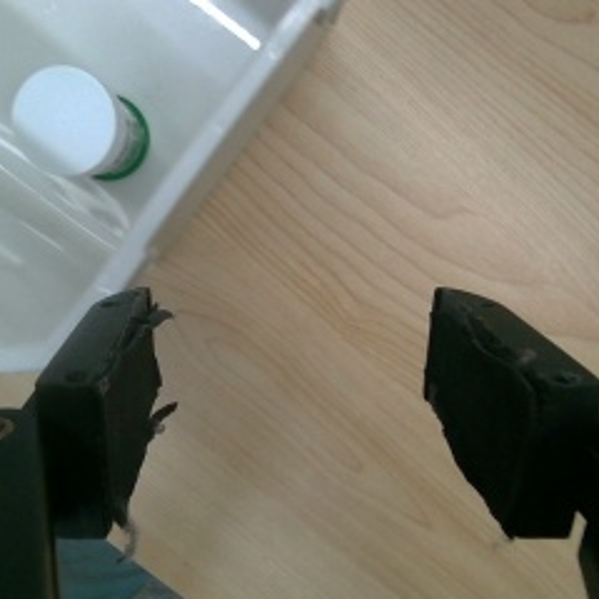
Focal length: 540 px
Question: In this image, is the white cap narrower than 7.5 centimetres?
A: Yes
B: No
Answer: A

